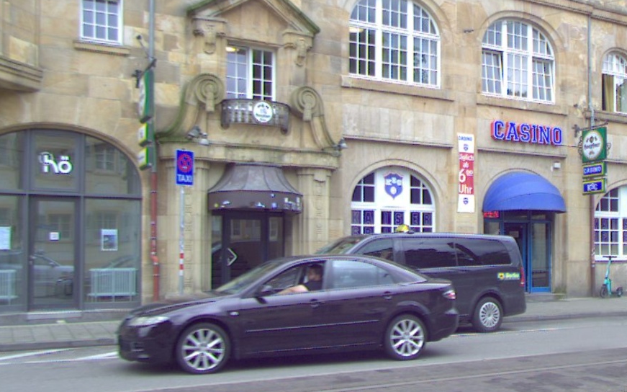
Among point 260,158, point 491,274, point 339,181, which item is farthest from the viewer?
point 339,181

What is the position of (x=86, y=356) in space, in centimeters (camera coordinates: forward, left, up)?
(988, 300, -207)

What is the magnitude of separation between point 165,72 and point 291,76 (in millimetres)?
2792

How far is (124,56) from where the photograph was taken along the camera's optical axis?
15804 mm

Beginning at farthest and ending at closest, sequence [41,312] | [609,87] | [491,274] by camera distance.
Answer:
[609,87]
[41,312]
[491,274]

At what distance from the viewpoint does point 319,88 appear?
1747 cm

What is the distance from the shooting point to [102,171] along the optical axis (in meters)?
20.4

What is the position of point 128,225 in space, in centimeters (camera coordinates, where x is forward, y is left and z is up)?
(1772, 436, -69)

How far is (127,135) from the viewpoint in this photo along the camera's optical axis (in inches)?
618

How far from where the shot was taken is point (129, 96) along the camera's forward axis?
1577cm

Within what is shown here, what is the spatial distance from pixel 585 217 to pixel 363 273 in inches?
485

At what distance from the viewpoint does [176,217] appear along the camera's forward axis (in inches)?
618

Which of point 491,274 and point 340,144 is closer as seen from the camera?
point 491,274

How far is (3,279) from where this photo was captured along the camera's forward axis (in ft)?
49.6

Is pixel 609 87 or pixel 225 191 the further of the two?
pixel 609 87

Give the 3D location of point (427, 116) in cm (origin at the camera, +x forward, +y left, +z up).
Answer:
(1867, -304, 203)

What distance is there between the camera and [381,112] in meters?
18.1

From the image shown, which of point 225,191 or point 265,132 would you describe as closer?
point 225,191

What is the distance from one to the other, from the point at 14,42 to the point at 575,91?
586 inches

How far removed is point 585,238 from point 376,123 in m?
7.68

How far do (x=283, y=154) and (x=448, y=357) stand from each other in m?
8.92

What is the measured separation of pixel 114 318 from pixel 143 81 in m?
4.45

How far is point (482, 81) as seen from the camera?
1979cm
